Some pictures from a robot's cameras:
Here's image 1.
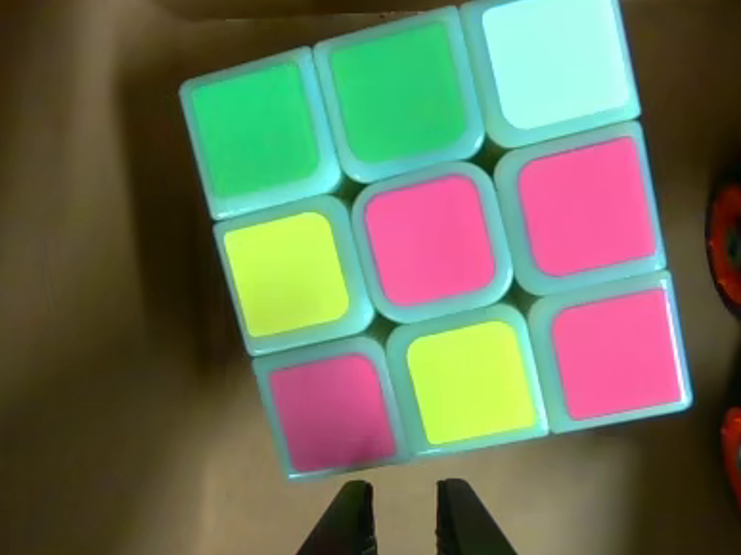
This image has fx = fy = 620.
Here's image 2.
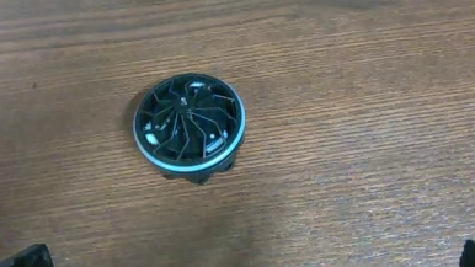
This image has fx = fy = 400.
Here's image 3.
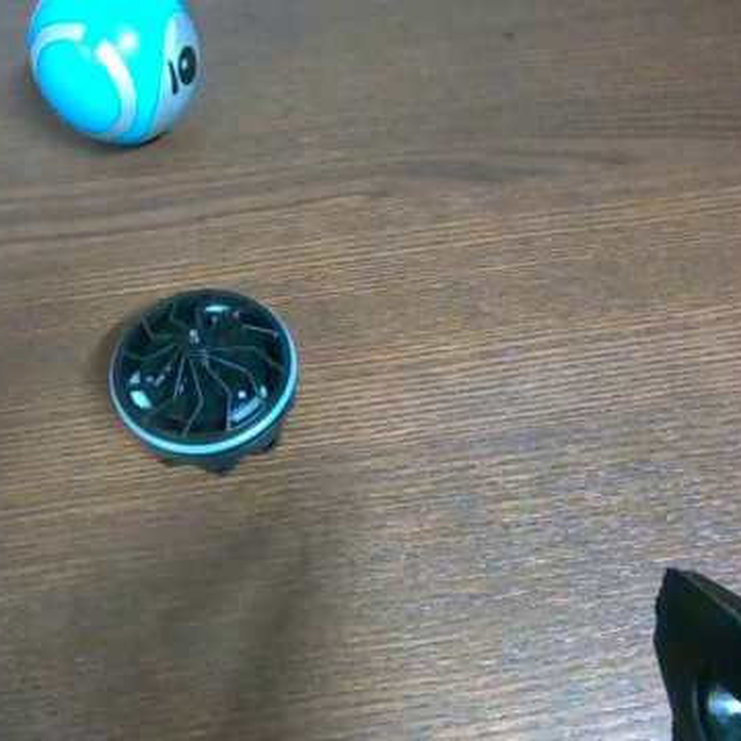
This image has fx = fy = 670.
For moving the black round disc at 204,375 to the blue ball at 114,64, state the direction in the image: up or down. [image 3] up
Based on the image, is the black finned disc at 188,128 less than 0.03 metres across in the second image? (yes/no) No.
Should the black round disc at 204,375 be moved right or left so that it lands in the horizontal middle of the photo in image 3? right
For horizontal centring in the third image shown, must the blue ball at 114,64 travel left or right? right
